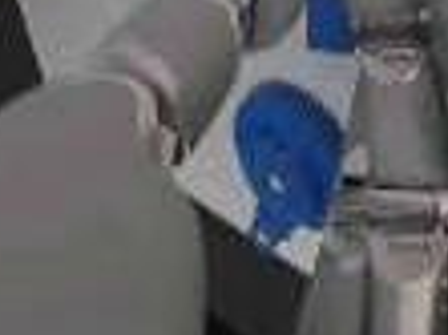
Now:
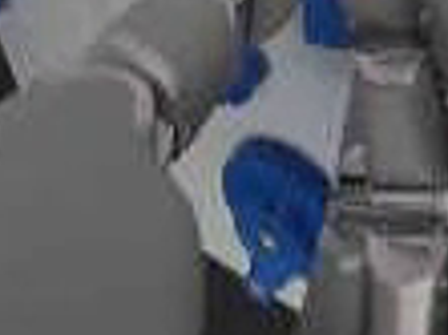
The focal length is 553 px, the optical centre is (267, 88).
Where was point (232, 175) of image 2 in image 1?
[242, 120]
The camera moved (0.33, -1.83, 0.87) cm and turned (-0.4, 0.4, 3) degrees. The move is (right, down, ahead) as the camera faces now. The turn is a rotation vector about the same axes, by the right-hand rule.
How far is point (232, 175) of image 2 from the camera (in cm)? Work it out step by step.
In image 1: (242, 120)
Lens distortion: too large to triangulate
Depth by eye ≈ 21.1 cm
